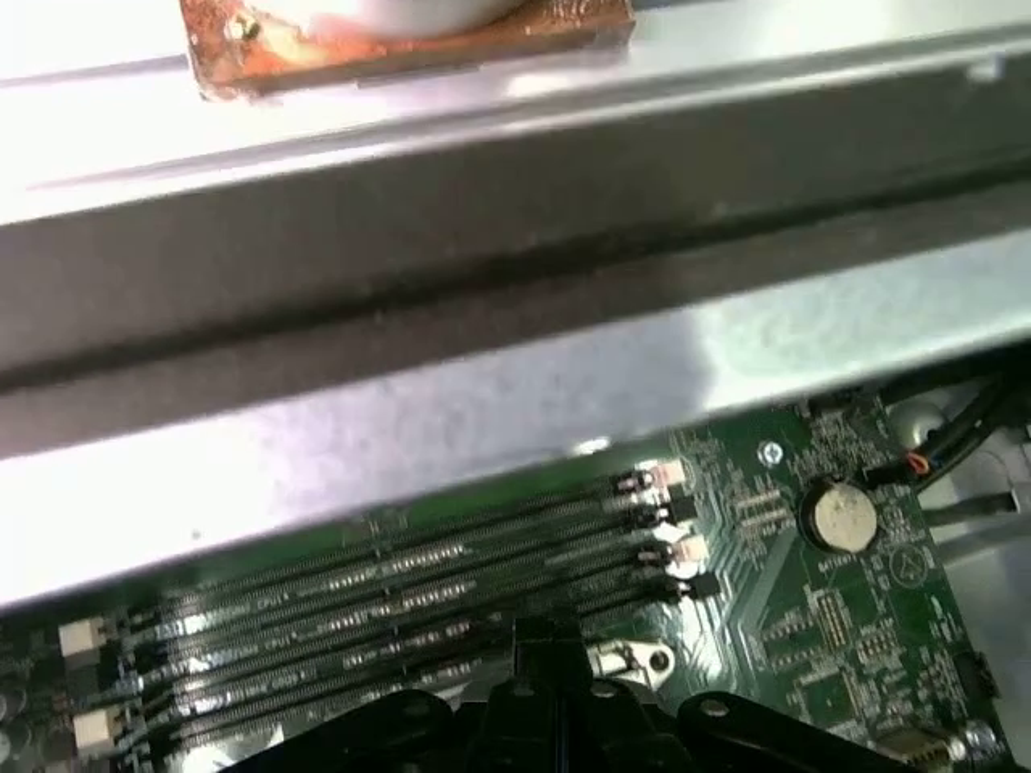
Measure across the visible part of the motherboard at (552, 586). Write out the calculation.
Actual size ~ 23.1 cm
Endpoints: (138, 587), (947, 586)
Size in pixels = sqrt((947 - 138)**2 + (587 - 586)**2) = 809 px
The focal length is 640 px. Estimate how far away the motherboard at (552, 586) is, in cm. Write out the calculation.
Depth = focal length * actual size / size in pixels = 640 * 23.1 / 809 = 18.3 cm
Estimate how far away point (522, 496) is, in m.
0.180
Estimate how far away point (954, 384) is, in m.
0.226
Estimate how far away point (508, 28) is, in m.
0.223
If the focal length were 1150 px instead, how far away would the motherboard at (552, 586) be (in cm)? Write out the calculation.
Depth = focal length * actual size / size in pixels = 1150 * 23.1 / 809 = 32.8 cm
